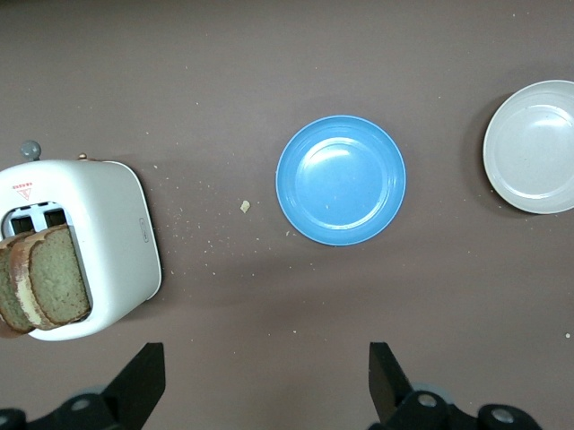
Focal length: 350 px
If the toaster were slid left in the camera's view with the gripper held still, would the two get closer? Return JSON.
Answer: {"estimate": "no"}
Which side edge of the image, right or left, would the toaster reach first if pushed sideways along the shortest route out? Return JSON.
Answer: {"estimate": "left"}
